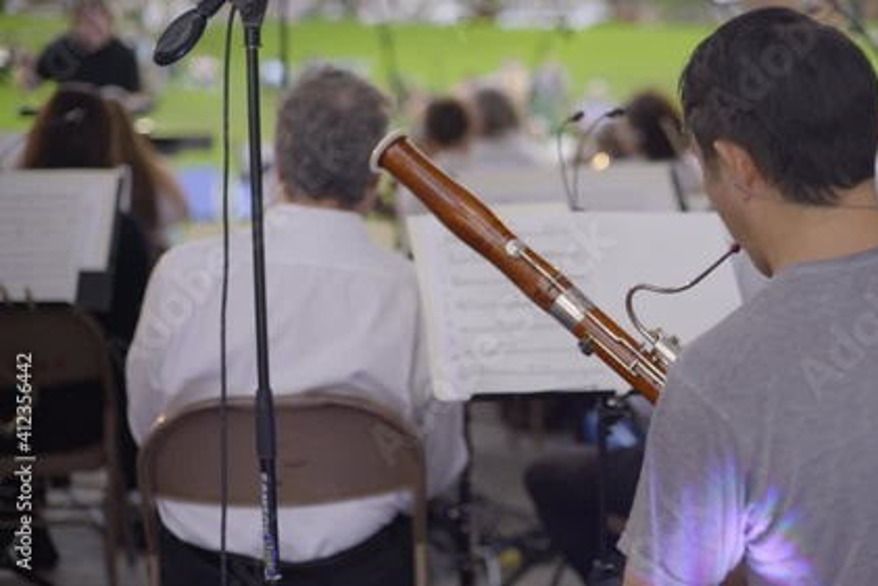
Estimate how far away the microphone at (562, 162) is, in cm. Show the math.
Opposite edges: (577, 110), (570, 209)
Physical span across the line of sight ≈ 21.6 cm
Apparent span = √((577 − 570)² + (209 − 110)²) = 99 px
Focal length ≈ 1420 px
Distance = focal length × physical span / apparent span = 1420 × 21.6 / 99 = 309.8 cm
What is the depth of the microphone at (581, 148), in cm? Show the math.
Opposite edges: (617, 107), (571, 209)
Physical span across the line of sight ≈ 28.4 cm
Apparent span = √((617 − 571)² + (209 − 107)²) = 112 px
Distance = focal length × physical span / apparent span = 1420 × 28.4 / 112 = 360.1 cm
